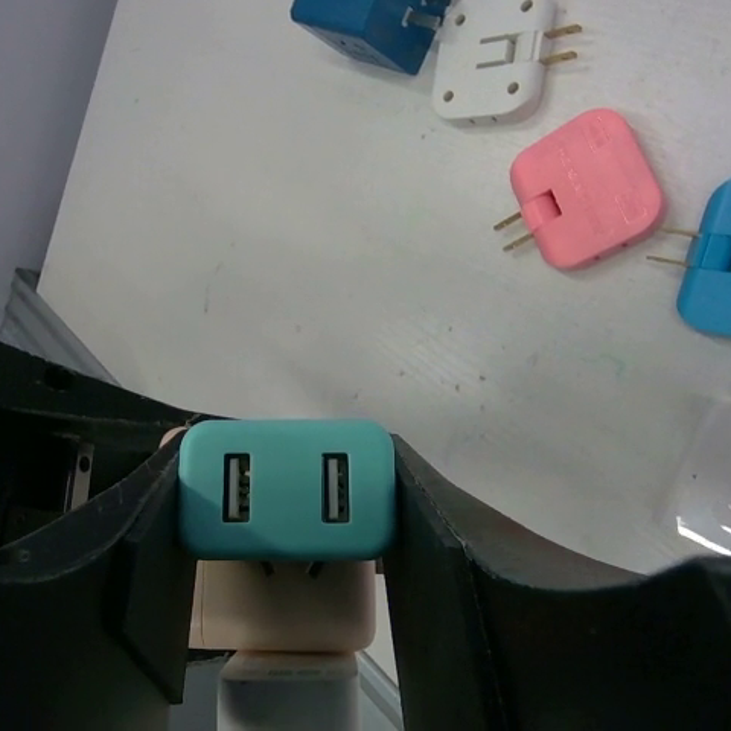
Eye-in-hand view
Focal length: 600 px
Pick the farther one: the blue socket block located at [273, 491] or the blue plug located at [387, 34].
The blue plug.
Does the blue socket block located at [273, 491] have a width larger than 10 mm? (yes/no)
Yes.
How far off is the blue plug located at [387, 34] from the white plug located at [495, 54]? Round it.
About 6 cm.
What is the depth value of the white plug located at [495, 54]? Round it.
About 30 cm.
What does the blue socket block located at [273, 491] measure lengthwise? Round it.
I make the blue socket block located at [273, 491] about 4 cm.
